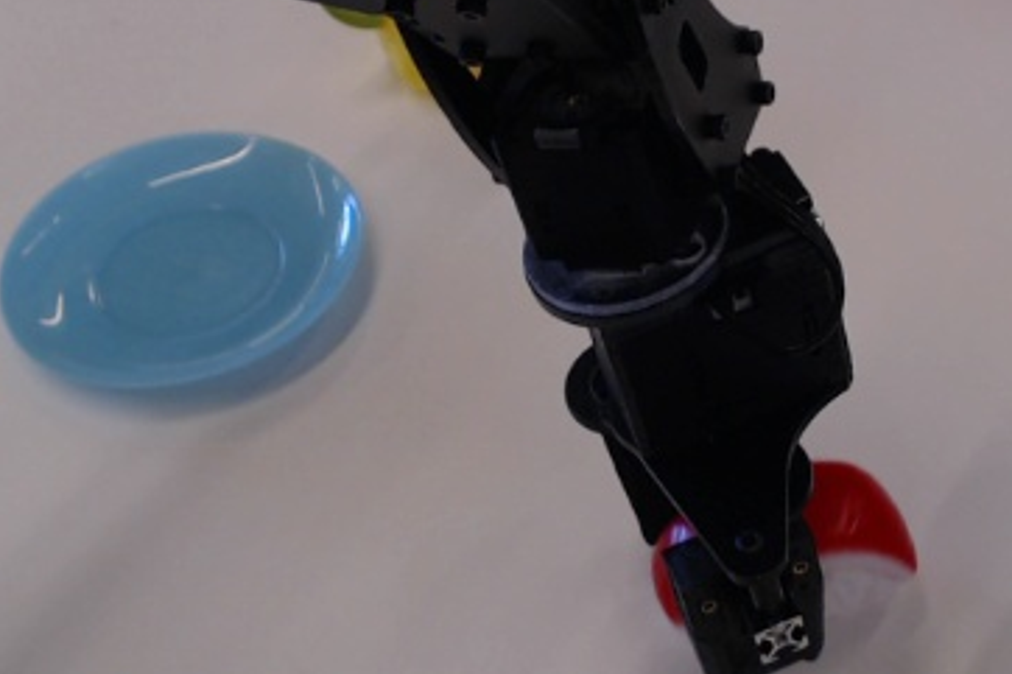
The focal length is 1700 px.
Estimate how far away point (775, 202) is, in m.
0.32
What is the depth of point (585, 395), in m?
0.38
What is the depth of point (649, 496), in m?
0.40
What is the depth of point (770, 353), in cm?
33.2
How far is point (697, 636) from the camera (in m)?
0.34
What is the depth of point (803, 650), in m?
0.37
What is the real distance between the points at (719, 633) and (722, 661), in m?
0.01
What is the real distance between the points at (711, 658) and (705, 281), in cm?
8.7
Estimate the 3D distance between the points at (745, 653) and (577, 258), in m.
0.10
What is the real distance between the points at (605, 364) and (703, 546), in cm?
4.3
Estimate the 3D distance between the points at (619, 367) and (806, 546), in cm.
5.4
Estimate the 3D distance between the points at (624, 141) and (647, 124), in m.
0.006
